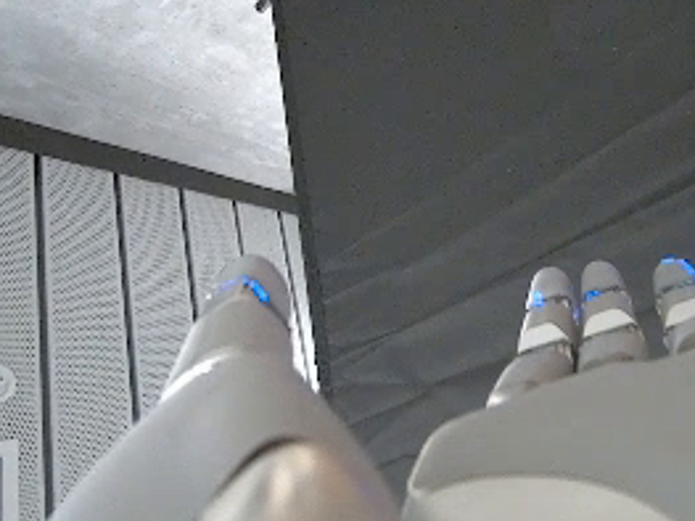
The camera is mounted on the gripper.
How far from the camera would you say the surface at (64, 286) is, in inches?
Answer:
60.1 in
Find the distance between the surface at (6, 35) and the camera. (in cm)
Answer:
131.1 cm
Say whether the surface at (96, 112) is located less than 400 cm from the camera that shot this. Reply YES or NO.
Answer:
YES
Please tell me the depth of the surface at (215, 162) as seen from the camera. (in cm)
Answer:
185.9 cm
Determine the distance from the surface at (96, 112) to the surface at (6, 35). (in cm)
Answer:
28.2 cm
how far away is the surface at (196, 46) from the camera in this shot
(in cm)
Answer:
140.5 cm
